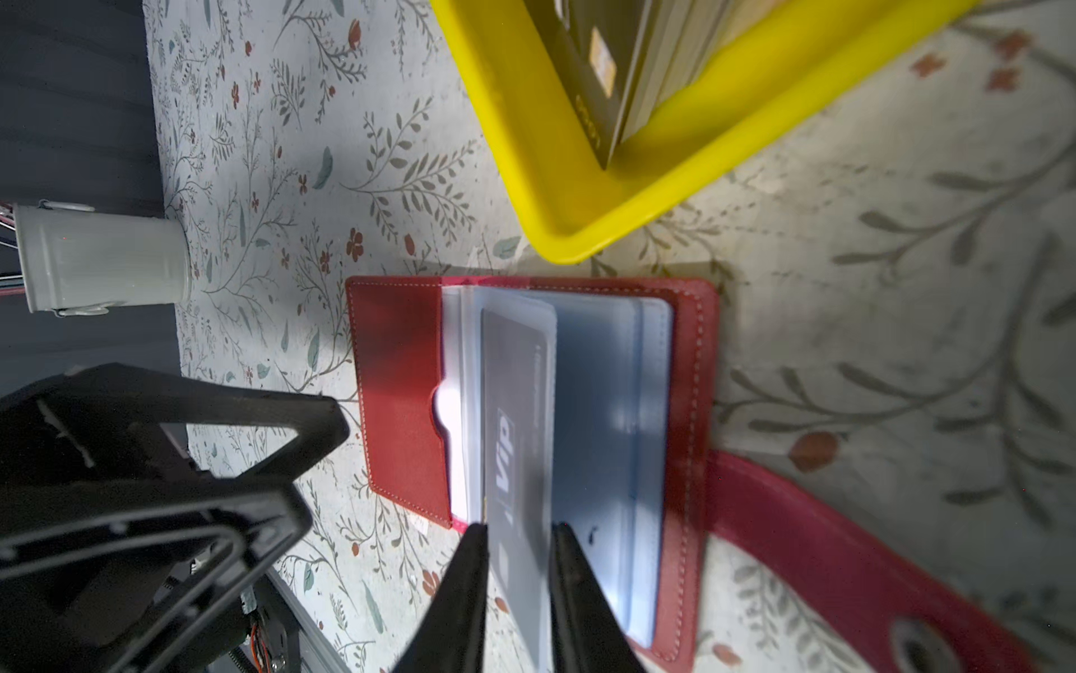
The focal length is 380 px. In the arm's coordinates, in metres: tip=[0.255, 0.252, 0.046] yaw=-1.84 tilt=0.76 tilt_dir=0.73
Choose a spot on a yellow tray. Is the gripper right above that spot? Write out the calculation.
Yellow tray: at (779, 54)
Going straight down, the gripper lands at: (530, 541)
Gap right in the picture ≈ 0.046 m
Gap up in the picture ≈ 0.107 m
Picture right, in the arm's axes = (cos(yaw), sin(yaw)) = (cos(-1.84), sin(-1.84)) = (-0.266, -0.964)
Picture up, in the arm's axes = (-sin(yaw), cos(yaw)) = (0.964, -0.266)
Move = gap right × picture right + gap up × picture up = 0.046 × (-0.266, -0.964) + 0.107 × (0.964, -0.266) = (0.091, -0.073) m
Goal = tip + move = (0.255, 0.252) + (0.091, -0.073) = (0.346, 0.179) m
Distance to move = √(0.091² + (-0.073)²) = 0.117 m
Lined up (within 0.02 m)? 0.117 ≥ 0.02, so no
